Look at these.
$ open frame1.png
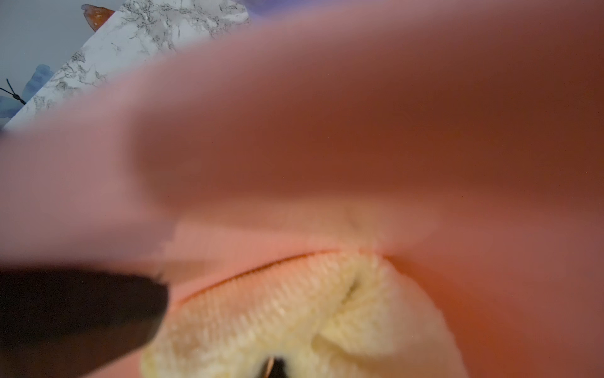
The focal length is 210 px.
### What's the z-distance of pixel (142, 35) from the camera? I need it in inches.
12.7 inches

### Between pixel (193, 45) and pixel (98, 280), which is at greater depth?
pixel (193, 45)

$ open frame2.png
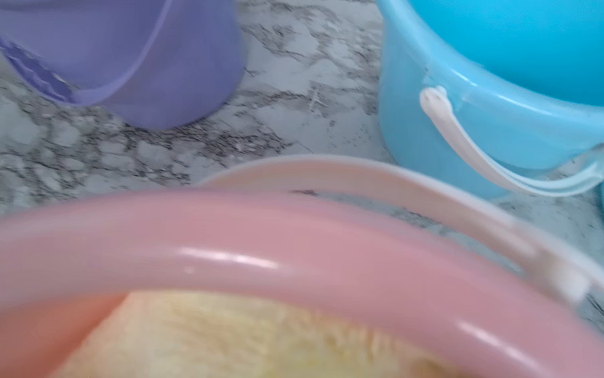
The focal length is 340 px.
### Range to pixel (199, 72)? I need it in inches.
10.9 inches

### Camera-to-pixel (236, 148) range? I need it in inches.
13.5 inches

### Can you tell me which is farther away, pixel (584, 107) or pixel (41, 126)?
pixel (41, 126)

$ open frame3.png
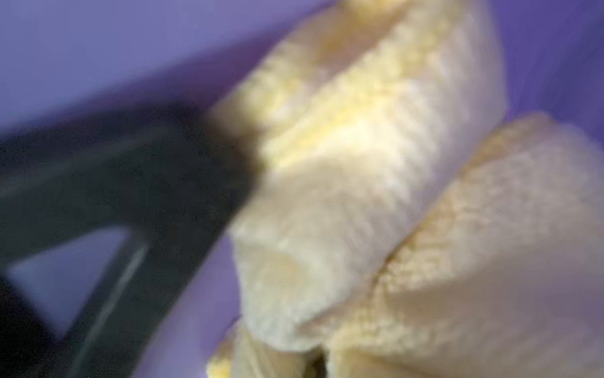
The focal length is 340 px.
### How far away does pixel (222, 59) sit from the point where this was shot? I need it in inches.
2.1 inches

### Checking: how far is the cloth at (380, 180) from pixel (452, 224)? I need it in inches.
0.7 inches

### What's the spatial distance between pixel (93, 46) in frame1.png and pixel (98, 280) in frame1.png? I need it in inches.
18.1 inches

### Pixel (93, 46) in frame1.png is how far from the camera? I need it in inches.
13.4 inches

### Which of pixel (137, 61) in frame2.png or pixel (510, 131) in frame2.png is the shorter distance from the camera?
pixel (510, 131) in frame2.png

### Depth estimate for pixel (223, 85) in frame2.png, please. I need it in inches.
12.6 inches

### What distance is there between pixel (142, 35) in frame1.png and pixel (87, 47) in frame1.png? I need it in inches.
4.2 inches

